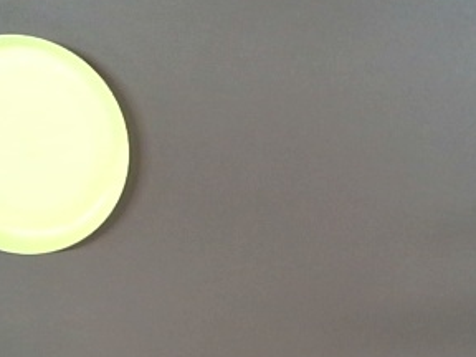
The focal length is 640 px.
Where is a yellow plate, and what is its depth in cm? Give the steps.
Position in the image: (20, 136)
Endpoints: (19, 35), (19, 252)
Size in the image = 252 - 35 = 217 px
True size ≈ 18.5 cm
Distance = focal length * true size / size in the image = 640 * 18.5 / 217 = 54.6 cm
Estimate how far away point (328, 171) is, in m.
0.57
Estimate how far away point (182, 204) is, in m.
0.57
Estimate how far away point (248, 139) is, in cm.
56.0
